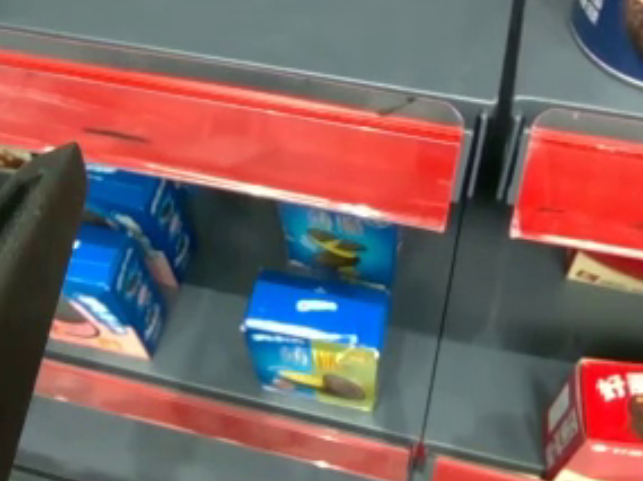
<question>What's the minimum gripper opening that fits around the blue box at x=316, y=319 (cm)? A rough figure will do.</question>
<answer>10</answer>
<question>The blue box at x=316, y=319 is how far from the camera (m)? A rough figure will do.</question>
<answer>0.51</answer>
